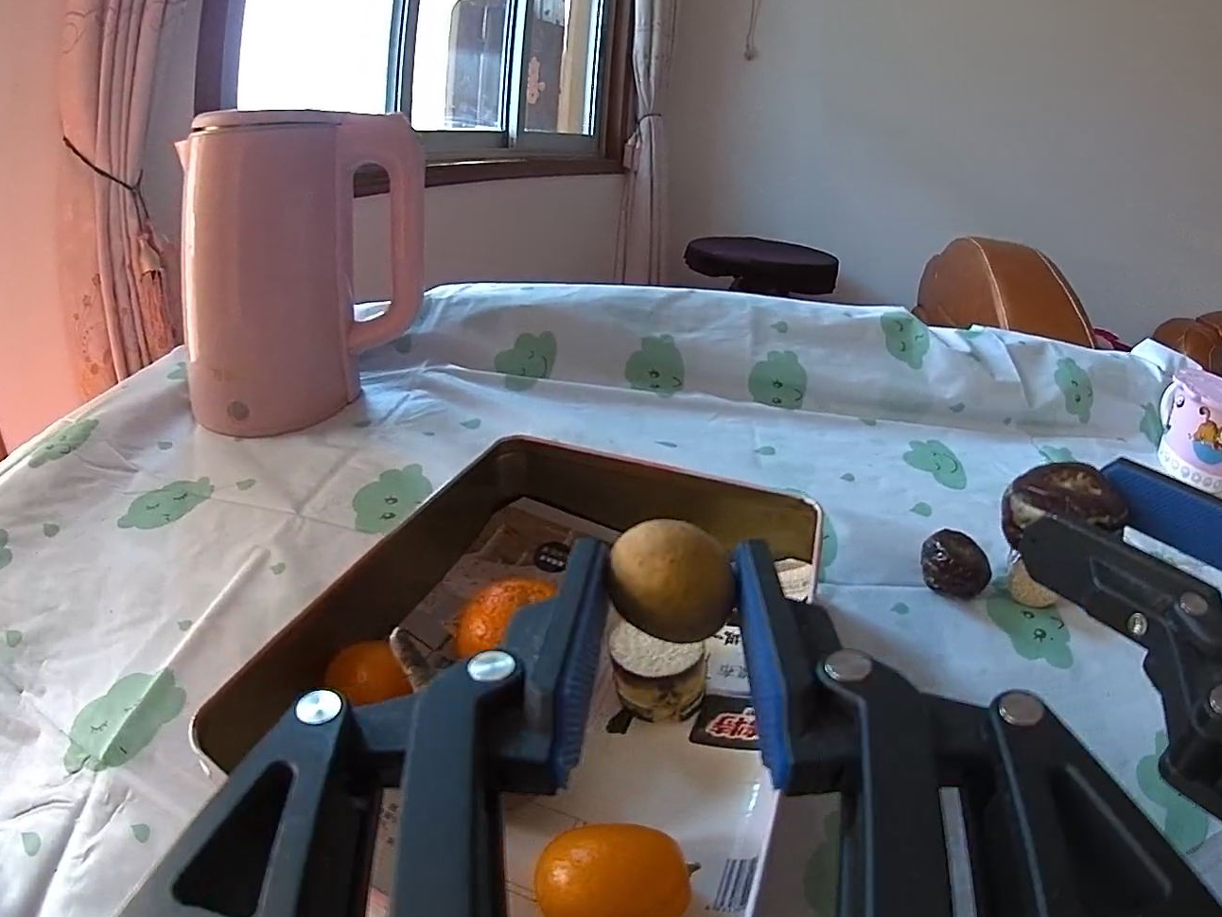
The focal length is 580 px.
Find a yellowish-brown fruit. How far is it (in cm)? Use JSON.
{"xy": [668, 581], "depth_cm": 10.7}
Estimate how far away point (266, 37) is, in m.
0.795
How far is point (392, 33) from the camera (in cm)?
112.0
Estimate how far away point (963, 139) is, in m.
2.056
